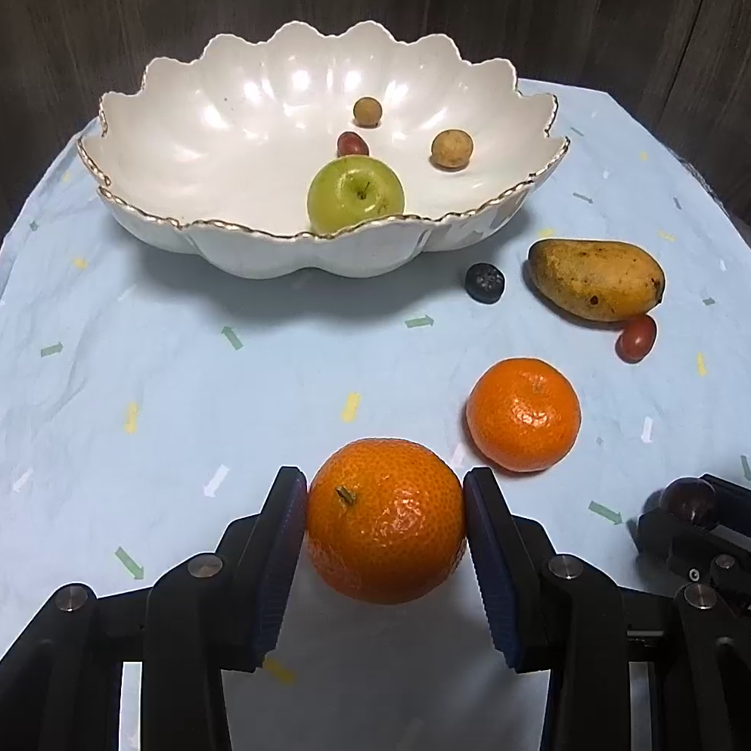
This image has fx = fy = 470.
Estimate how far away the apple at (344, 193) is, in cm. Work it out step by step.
Real span ≈ 4.6 cm
Edge pixels: (306, 205), (398, 178)
Apparent span = √((398 - 306)² + (205 - 178)²) = 96 px
Distance from the camera = focal length × real span / apparent span = 470 × 4.6 / 96 = 22.5 cm
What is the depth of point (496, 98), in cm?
28.1
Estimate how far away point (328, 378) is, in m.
0.20
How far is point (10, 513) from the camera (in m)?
0.15
